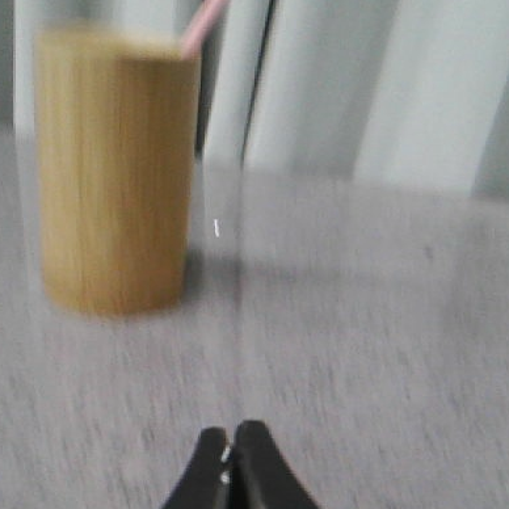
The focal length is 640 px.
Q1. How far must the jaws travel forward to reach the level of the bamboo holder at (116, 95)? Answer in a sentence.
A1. Only counting the approach direction, the bamboo holder at (116, 95) is forward of the fingertip plane by 0.203 m.

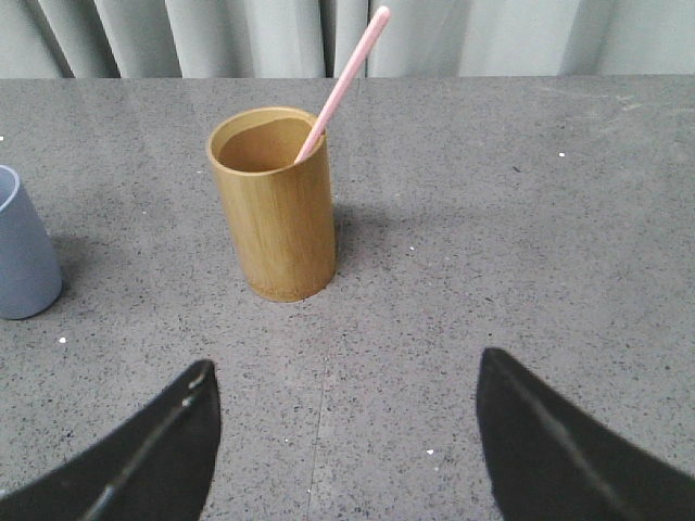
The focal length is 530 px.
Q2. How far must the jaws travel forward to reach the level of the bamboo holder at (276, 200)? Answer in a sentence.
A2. Only counting the approach direction, the bamboo holder at (276, 200) is forward of the fingertip plane by 0.237 m.

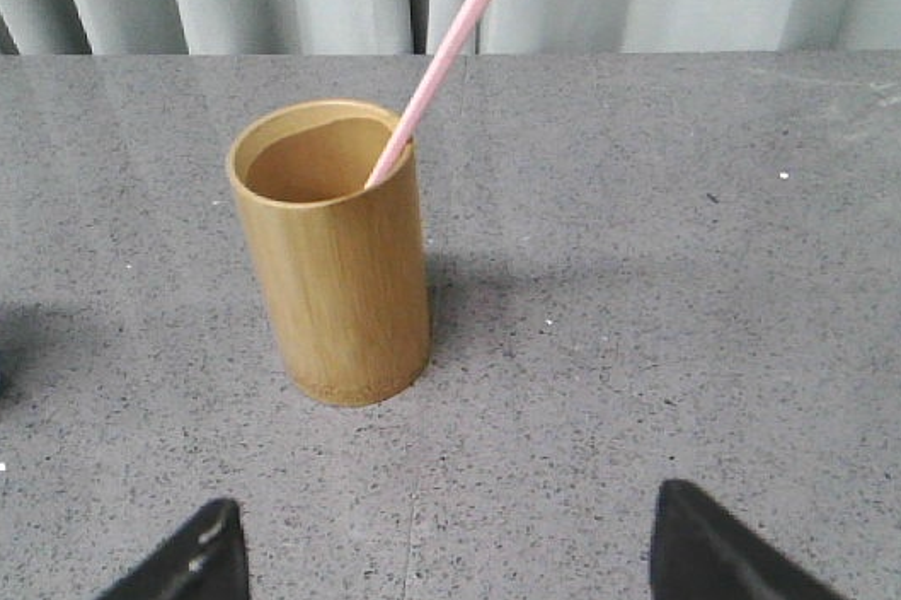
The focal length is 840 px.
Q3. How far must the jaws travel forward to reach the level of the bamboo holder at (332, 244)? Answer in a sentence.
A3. Only counting the approach direction, the bamboo holder at (332, 244) is forward of the fingertip plane by 0.236 m.

